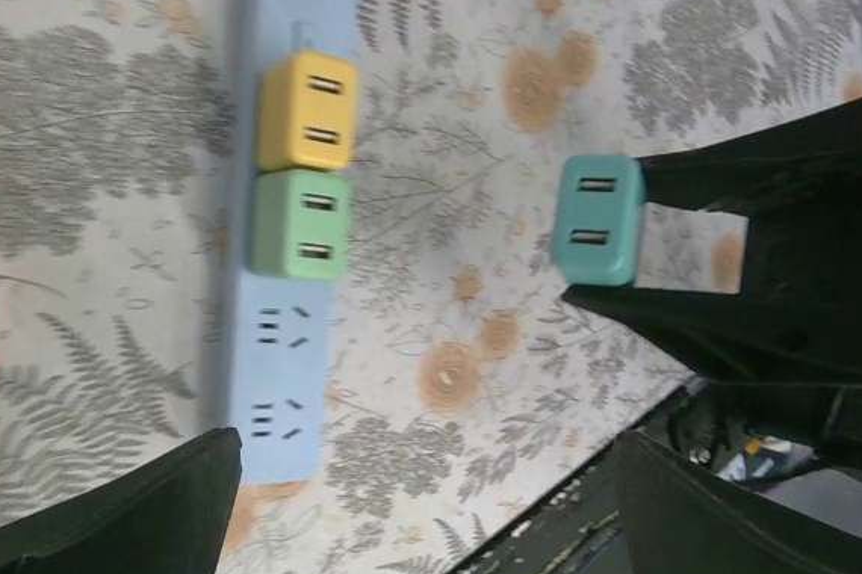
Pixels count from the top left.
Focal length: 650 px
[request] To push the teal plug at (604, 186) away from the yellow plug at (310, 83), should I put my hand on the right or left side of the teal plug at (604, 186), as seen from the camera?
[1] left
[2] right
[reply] 1
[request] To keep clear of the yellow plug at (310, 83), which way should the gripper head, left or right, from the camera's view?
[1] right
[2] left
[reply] 1
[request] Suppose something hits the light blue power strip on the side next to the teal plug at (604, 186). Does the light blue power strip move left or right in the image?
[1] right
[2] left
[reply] 2
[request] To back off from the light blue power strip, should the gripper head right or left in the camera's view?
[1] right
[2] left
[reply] 1
